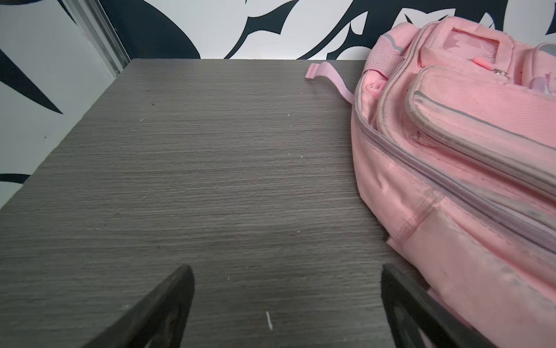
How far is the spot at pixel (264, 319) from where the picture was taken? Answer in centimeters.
Maybe 13.4 centimeters.

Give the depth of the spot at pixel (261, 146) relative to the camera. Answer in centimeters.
It's roughly 23.7 centimeters from the lens.

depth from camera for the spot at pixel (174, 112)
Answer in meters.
About 0.275 meters.

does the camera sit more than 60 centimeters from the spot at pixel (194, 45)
No

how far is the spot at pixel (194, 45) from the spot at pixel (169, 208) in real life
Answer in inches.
13.2 inches

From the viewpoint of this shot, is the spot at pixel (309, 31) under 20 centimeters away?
No

